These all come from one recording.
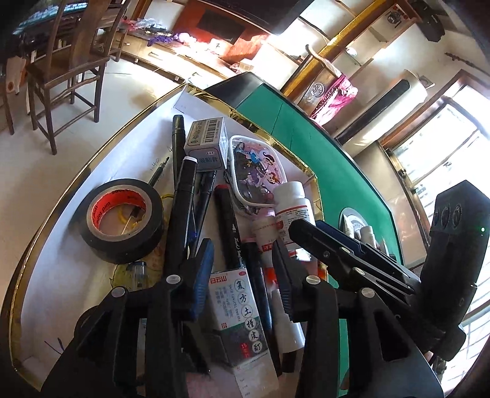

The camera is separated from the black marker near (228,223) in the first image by 160 millimeters.
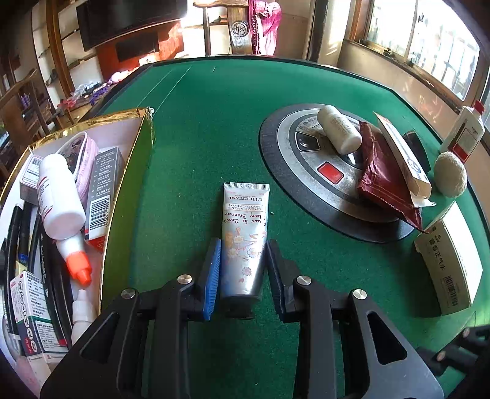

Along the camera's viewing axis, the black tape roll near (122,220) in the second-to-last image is 115 millimeters out.
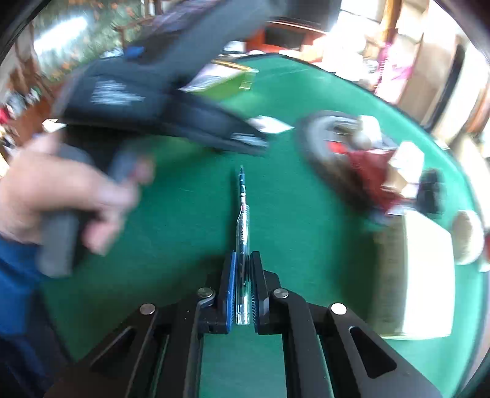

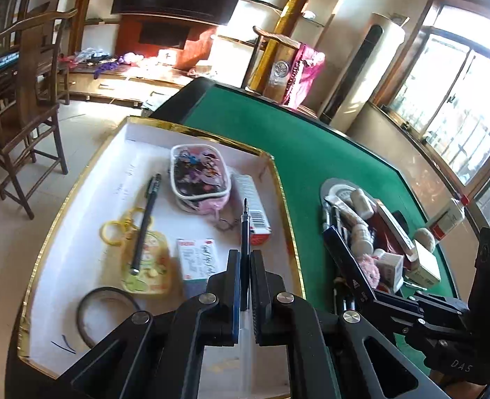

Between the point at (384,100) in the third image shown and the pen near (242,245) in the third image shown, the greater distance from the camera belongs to the point at (384,100) in the third image shown.
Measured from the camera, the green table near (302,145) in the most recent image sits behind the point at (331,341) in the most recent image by 441 millimeters.
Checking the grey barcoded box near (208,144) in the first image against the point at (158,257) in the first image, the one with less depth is the point at (158,257) in the first image.
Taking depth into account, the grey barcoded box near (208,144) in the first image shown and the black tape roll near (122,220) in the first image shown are 94 millimeters apart.
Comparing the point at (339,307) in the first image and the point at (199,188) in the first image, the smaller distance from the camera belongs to the point at (339,307) in the first image.
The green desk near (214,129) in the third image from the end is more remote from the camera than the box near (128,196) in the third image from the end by 86 millimeters.
